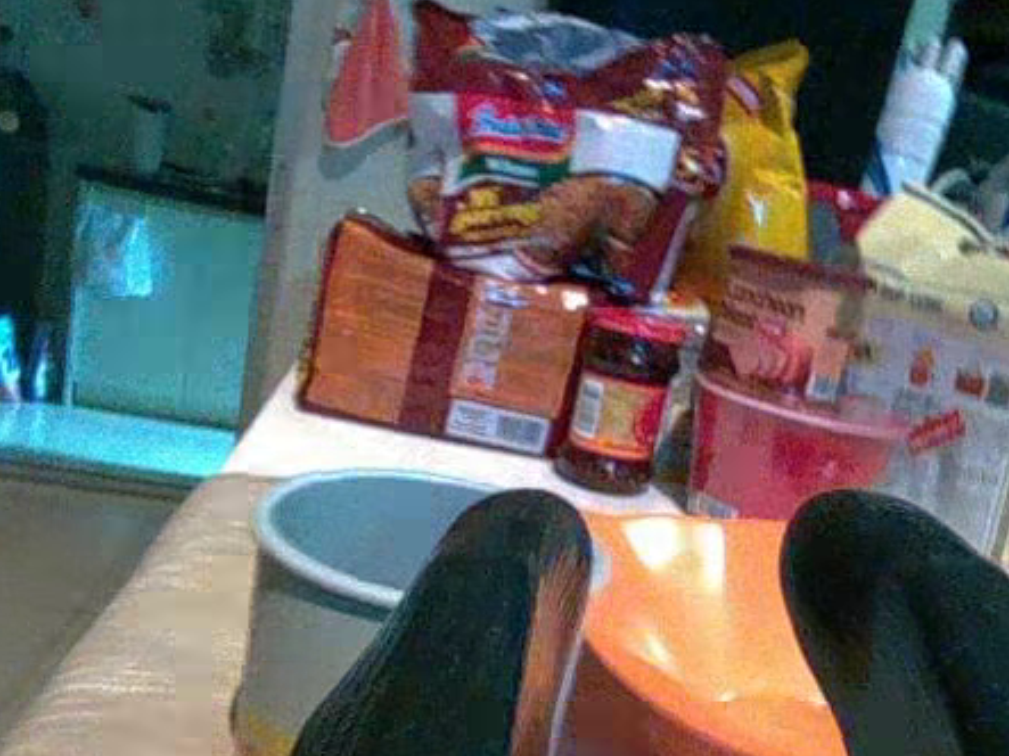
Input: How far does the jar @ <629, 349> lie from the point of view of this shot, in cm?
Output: 53.5
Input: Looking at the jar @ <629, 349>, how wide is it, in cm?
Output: 5.2
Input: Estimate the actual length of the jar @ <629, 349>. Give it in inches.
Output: 4.2
